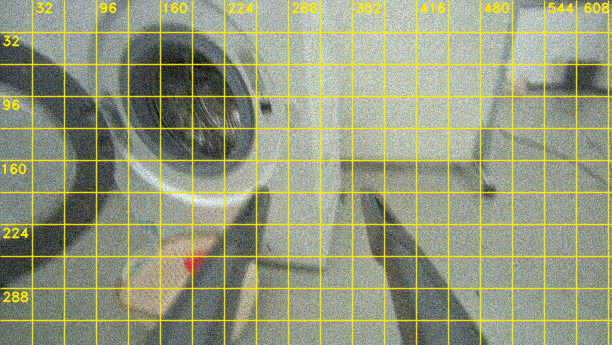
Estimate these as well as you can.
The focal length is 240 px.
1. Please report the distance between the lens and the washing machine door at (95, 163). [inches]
20.1
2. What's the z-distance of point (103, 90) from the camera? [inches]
20.2
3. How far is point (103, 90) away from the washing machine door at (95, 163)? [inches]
6.5
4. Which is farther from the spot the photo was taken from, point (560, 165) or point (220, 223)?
point (560, 165)
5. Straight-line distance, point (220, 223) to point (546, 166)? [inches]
54.3
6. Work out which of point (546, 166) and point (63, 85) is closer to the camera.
point (63, 85)
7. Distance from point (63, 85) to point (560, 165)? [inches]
68.1
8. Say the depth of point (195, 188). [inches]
23.5
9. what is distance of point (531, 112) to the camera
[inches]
65.3
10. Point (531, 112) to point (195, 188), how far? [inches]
91.5
